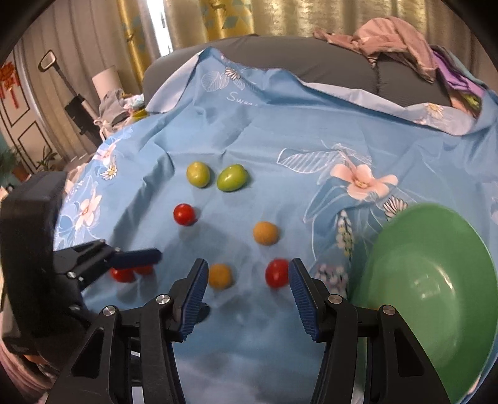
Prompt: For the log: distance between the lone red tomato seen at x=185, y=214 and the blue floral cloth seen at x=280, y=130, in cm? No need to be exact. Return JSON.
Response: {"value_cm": 24}

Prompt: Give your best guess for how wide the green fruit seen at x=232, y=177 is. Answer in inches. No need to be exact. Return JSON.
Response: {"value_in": 2}

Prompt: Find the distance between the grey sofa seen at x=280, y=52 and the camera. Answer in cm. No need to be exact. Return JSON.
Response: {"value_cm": 38}

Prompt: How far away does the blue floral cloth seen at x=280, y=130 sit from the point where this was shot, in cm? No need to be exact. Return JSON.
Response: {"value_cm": 34}

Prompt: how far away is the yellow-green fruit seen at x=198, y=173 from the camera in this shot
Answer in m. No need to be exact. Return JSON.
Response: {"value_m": 0.26}

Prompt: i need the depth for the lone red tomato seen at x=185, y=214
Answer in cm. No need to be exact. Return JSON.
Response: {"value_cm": 23}

